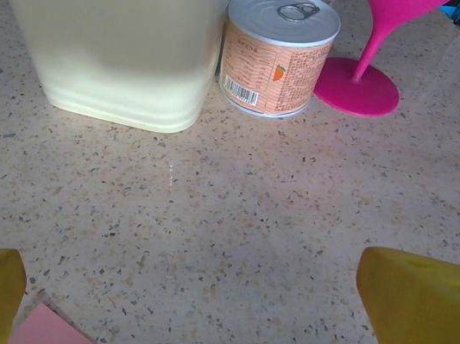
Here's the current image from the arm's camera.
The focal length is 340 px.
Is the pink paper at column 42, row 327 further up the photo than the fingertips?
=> no
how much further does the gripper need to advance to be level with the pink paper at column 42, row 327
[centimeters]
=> 2.9 cm
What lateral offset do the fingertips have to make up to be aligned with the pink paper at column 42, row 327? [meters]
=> 0.065 m to the left
